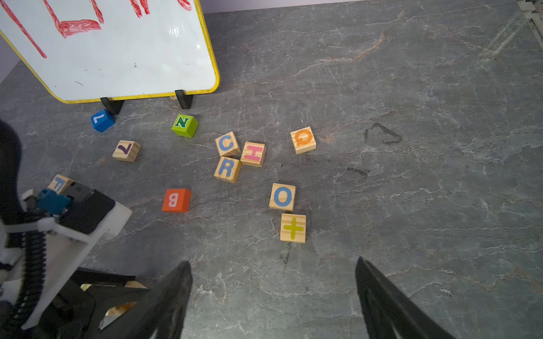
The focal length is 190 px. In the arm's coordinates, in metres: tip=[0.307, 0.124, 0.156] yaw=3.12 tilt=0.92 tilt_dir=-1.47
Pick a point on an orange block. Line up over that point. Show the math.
Orange block: pixel (178, 197)
Going straight down, the gripper lands at: (292, 268)
Offset right in the picture ~ -0.153 m
Offset up in the picture ~ 0.080 m
Picture right, in the arm's axes = (cos(yaw), sin(yaw)) = (cos(3.12), sin(3.12)) = (-1.000, 0.022)
Picture up, in the arm's axes = (-sin(yaw), cos(yaw)) = (-0.022, -1.000)
Move = offset right * picture right + offset up * picture up = -0.153 * (-1.000, 0.022) + 0.080 * (-0.022, -1.000) = (0.151, -0.083) m
Target = tip + move = (0.307, 0.124) + (0.151, -0.083) = (0.458, 0.041) m
Distance to move = sqrt(0.151**2 + (-0.083)**2) = 0.172 m
Lined up to begin with (within 0.02 m)? 0.172 >= 0.02, so no
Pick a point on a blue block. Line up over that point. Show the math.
Blue block: pixel (102, 120)
Going straight down, the gripper lands at: (292, 268)
Offset right in the picture ~ -0.332 m
Offset up in the picture ~ 0.217 m
Picture right, in the arm's axes = (cos(yaw), sin(yaw)) = (cos(3.12), sin(3.12)) = (-1.000, 0.022)
Picture up, in the arm's axes = (-sin(yaw), cos(yaw)) = (-0.022, -1.000)
Move = offset right * picture right + offset up * picture up = -0.332 * (-1.000, 0.022) + 0.217 * (-0.022, -1.000) = (0.327, -0.224) m
Target = tip + move = (0.307, 0.124) + (0.327, -0.224) = (0.634, -0.100) m
Distance to move = sqrt(0.327**2 + (-0.224)**2) = 0.396 m
Lined up to begin with (within 0.02 m)? 0.396 >= 0.02, so no
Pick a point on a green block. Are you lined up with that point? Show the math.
Green block: pixel (185, 125)
Going straight down, the gripper lands at: (292, 268)
Offset right in the picture ~ -0.162 m
Offset up in the picture ~ 0.189 m
Picture right, in the arm's axes = (cos(yaw), sin(yaw)) = (cos(3.12), sin(3.12)) = (-1.000, 0.022)
Picture up, in the arm's axes = (-sin(yaw), cos(yaw)) = (-0.022, -1.000)
Move = offset right * picture right + offset up * picture up = -0.162 * (-1.000, 0.022) + 0.189 * (-0.022, -1.000) = (0.158, -0.193) m
Target = tip + move = (0.307, 0.124) + (0.158, -0.193) = (0.465, -0.069) m
Distance to move = sqrt(0.158**2 + (-0.193)**2) = 0.249 m
Lined up (within 0.02 m)? 0.249 >= 0.02, so no
